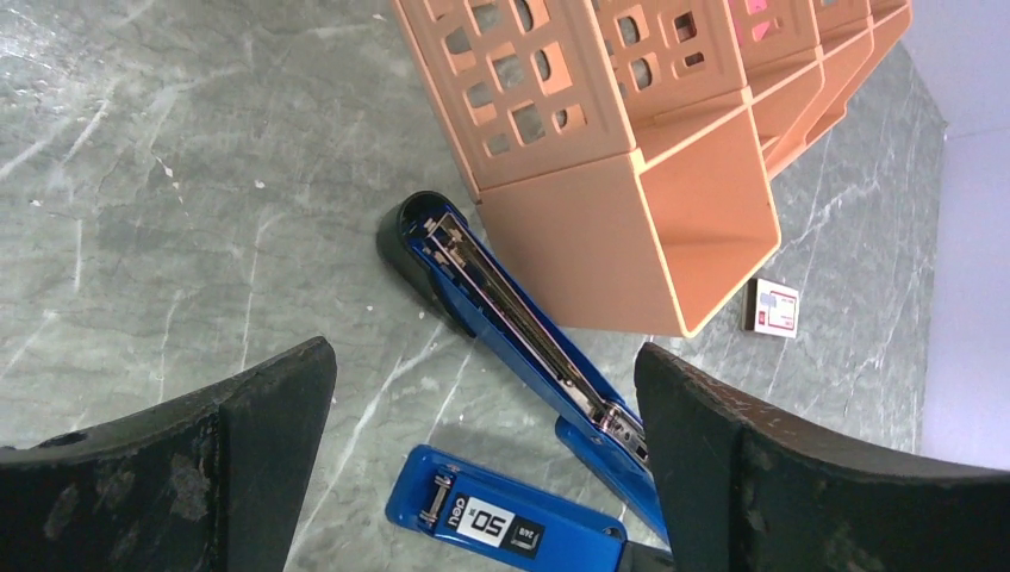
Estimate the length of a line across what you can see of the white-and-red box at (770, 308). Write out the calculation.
Physical span ~ 3.9 cm
Opposite edges: (768, 334), (774, 283)
Span in pixels = sqrt((774 - 768)**2 + (334 - 283)**2) = 51 px
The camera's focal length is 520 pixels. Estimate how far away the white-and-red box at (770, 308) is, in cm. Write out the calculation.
Depth = focal length * physical span / span in pixels = 520 * 3.9 / 51 = 39.8 cm
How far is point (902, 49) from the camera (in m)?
0.605
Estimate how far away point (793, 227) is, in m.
0.428
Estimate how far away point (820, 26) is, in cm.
30.6
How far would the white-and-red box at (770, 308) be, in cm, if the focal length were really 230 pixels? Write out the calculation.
Depth = focal length * physical span / span in pixels = 230 * 3.9 / 51 = 17.6 cm
